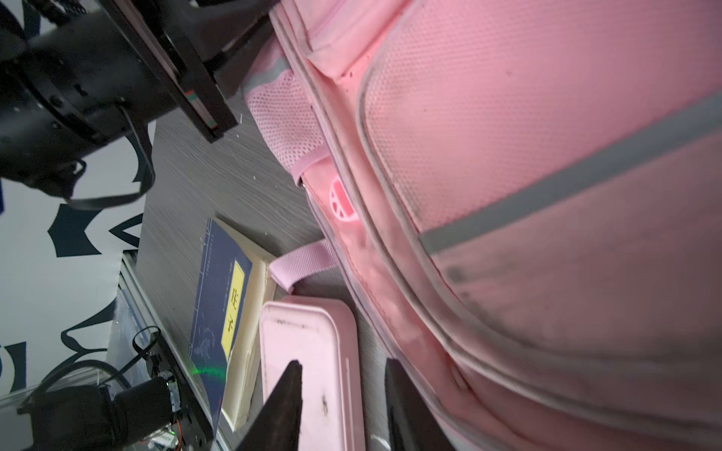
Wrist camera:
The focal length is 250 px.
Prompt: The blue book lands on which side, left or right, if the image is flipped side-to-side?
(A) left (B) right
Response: B

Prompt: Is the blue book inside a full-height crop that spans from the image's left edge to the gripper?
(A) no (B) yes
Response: B

